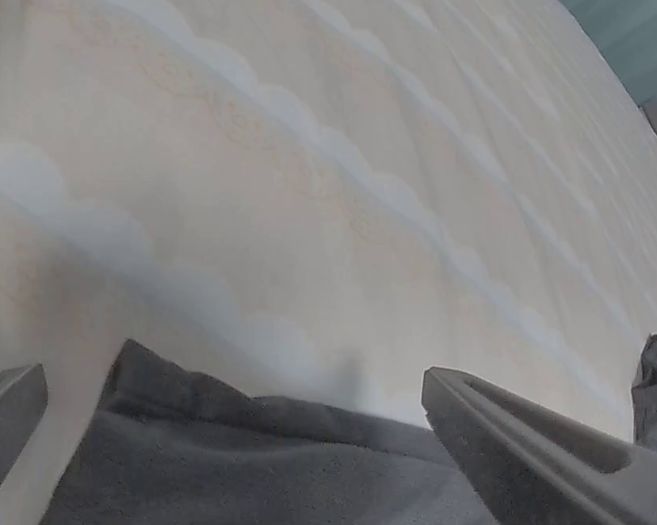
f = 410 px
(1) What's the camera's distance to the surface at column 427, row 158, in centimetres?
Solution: approximately 19.6 cm
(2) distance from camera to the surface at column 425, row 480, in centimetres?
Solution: approximately 12.7 cm
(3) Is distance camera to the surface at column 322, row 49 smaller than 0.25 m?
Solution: yep
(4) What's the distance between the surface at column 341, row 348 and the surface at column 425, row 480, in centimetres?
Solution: approximately 5.0 cm
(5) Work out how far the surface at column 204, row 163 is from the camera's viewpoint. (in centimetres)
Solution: approximately 11.7 cm
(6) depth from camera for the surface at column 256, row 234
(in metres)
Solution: approximately 0.123 m
